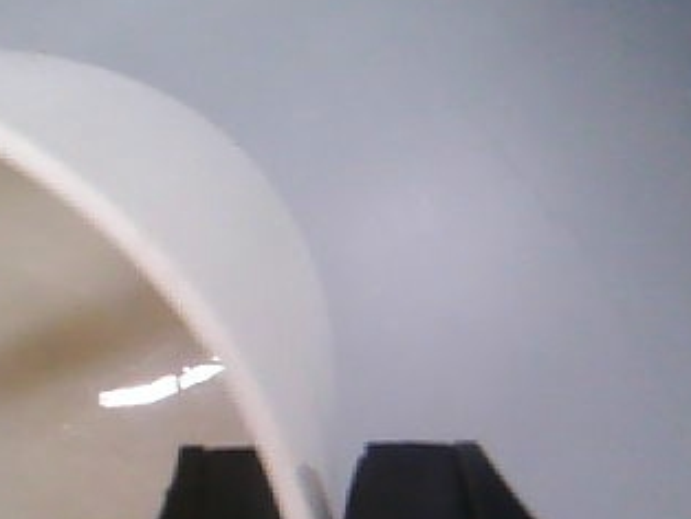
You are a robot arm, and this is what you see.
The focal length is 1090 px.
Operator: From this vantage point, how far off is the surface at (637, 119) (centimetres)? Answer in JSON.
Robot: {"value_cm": 120.8}
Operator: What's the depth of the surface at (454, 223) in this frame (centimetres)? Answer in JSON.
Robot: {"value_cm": 117.9}
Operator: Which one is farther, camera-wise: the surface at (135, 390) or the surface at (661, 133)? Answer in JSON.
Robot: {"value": "surface at (661, 133)"}
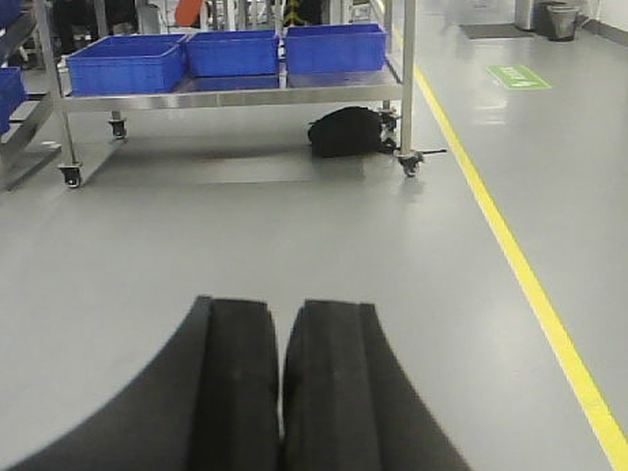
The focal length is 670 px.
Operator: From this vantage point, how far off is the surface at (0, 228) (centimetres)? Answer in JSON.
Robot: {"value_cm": 241.4}
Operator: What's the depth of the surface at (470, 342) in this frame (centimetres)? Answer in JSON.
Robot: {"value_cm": 172.8}
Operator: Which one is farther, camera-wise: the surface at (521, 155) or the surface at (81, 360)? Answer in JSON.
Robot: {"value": "surface at (521, 155)"}
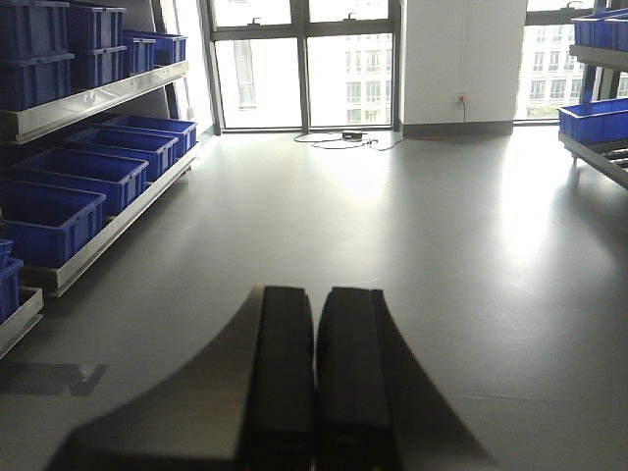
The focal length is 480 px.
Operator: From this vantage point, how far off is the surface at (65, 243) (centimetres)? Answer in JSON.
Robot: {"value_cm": 179.7}
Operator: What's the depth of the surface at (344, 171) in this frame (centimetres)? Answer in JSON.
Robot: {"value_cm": 342.2}
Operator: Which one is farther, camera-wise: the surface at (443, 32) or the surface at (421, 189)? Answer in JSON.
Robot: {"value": "surface at (443, 32)"}
